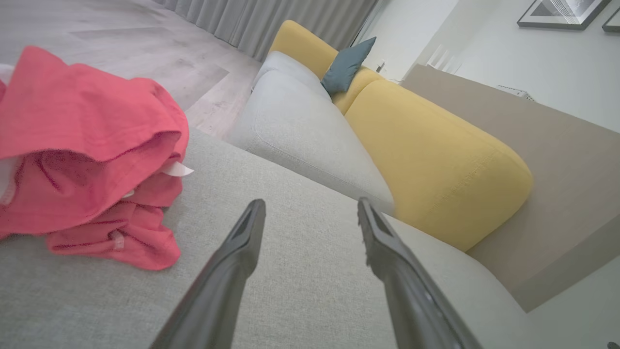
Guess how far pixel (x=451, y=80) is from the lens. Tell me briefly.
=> Somewhere near 1.377 m.
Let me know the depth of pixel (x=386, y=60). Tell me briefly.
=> Roughly 2.217 m from the viewpoint.
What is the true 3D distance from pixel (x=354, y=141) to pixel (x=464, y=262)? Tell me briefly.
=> Close to 0.647 m.
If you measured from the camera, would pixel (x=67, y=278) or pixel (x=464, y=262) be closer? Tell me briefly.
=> pixel (x=67, y=278)
